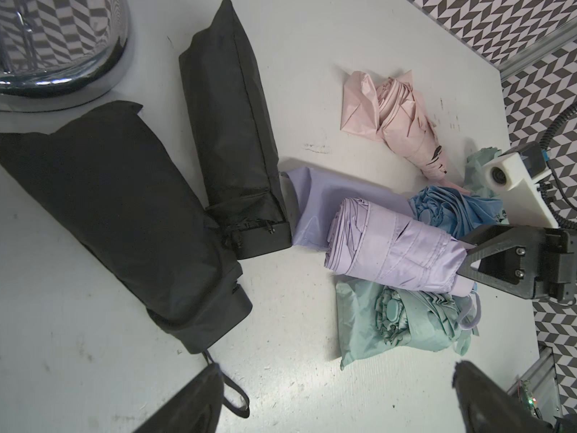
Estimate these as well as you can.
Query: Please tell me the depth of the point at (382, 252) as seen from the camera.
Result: about 0.207 meters
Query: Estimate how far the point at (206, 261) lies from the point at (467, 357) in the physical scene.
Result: about 0.442 meters
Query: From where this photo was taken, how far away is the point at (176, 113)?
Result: about 0.240 meters
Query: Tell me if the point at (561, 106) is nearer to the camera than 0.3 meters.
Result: no
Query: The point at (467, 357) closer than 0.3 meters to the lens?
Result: no
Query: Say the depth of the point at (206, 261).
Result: about 0.199 meters
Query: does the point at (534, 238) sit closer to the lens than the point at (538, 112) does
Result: yes
